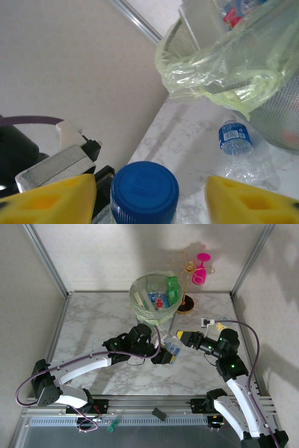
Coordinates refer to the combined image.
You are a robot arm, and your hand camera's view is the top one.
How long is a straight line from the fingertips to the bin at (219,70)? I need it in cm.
14.0 cm
